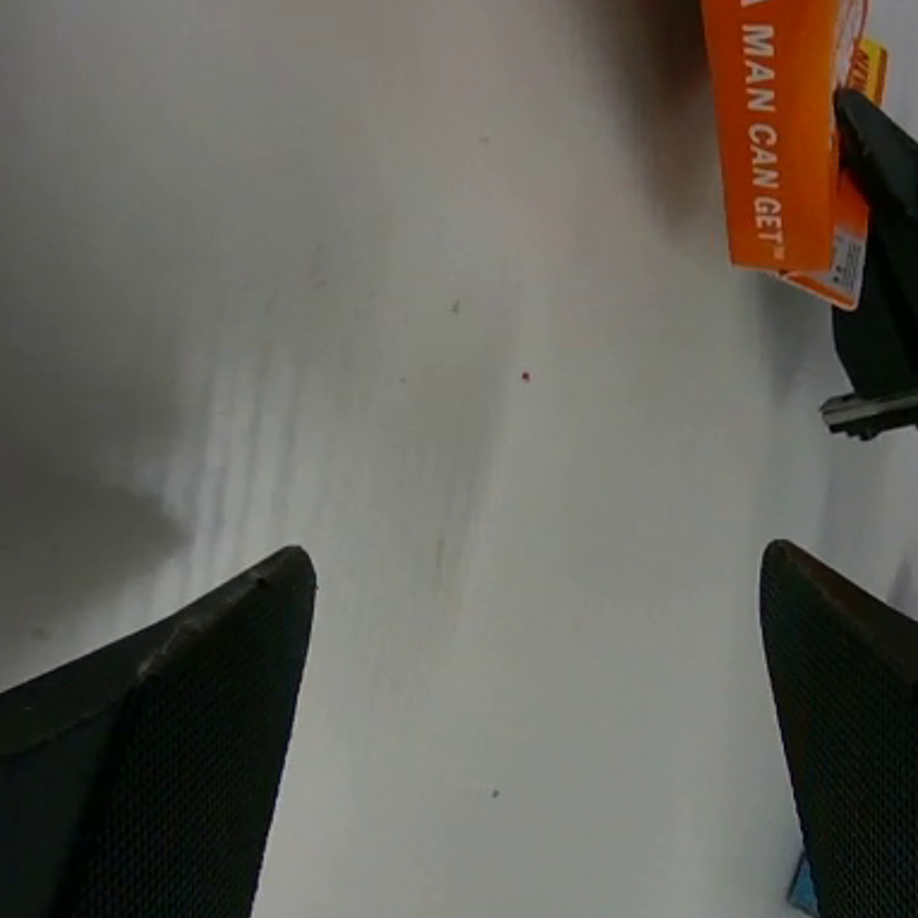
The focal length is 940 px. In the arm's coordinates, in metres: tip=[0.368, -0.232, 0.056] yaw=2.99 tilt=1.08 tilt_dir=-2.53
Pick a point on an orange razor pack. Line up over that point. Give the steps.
Orange razor pack: pixel (784, 61)
Where the gripper would land: (323, 514)
Error right in the image ≈ 0.080 m
Error up in the image ≈ 0.086 m
Image right, in the arm's axes = (cos(yaw), sin(yaw)) = (cos(2.99), sin(2.99)) = (-0.989, 0.151)
Image up, in the arm's axes = (-sin(yaw), cos(yaw)) = (-0.151, -0.989)
Move = error right × image right + error up × image up = 0.080 × (-0.989, 0.151) + 0.086 × (-0.151, -0.989) = (-0.092, -0.073) m
New position = tip + move = (0.368, -0.232) + (-0.092, -0.073) = (0.276, -0.305) m
Length of the move = √((-0.092)² + (-0.073)²) = 0.117 m
Lined up before the move (within 0.02 m)? 0.117 ≥ 0.02, so no
